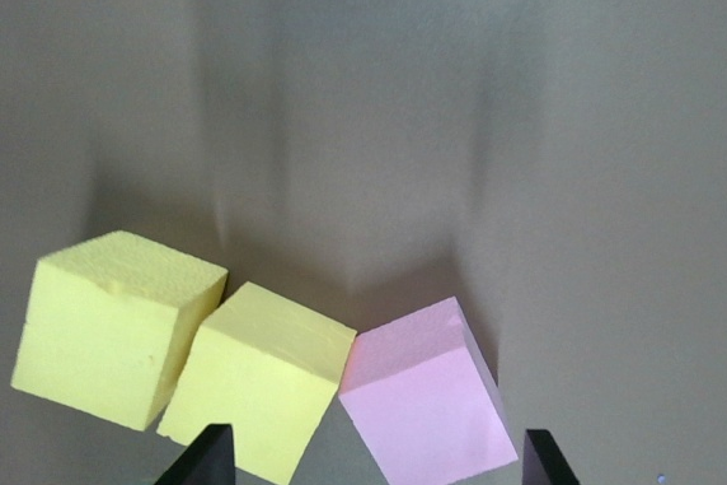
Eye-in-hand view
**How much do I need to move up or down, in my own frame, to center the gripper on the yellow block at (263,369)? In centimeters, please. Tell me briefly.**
Target offset 1.5 cm up.

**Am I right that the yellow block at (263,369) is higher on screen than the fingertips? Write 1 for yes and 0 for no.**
1.

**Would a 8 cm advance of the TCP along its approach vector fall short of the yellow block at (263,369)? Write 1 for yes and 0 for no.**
0

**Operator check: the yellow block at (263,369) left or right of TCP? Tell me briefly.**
Hmm, left.

